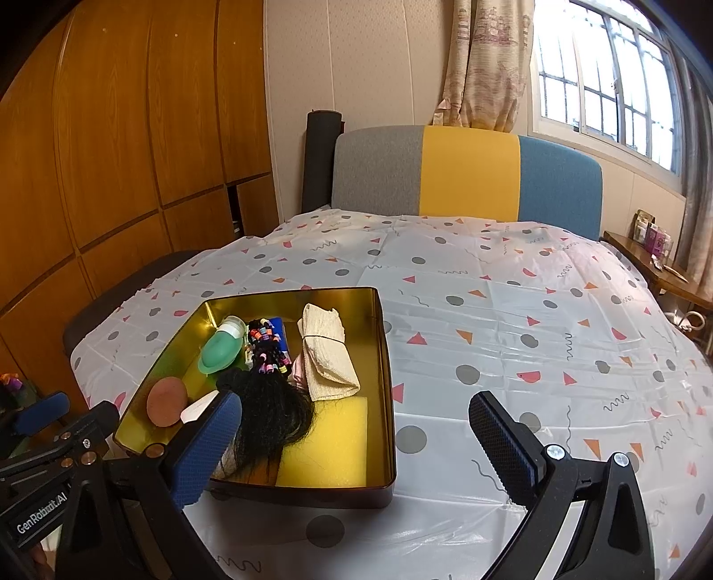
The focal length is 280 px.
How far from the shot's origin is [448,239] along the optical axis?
674mm

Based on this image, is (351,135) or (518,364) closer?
(518,364)

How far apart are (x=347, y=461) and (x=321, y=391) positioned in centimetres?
7.2

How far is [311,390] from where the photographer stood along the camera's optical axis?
24.2 cm

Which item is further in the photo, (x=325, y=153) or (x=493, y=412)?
(x=325, y=153)

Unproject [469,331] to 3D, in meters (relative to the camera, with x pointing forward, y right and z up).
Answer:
(0.373, 0.166, -0.029)

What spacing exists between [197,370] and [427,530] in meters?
0.336

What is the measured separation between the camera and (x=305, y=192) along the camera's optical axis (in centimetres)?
122.2

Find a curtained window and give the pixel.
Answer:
(602, 80)

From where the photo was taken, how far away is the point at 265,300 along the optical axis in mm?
399

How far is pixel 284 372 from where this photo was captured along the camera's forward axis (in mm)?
266

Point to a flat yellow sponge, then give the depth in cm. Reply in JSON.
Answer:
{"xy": [330, 446], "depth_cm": 20.3}

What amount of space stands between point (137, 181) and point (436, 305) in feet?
3.468

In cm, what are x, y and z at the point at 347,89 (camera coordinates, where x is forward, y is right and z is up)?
(102.7, -3.3, 109.5)

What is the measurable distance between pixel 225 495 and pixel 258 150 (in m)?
1.545

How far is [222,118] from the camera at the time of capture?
3.105ft

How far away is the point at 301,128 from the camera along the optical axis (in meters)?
1.224

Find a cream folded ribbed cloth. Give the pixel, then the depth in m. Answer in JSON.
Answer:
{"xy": [328, 357], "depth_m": 0.243}

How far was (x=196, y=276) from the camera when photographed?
59.6cm

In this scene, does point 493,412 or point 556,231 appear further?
point 556,231
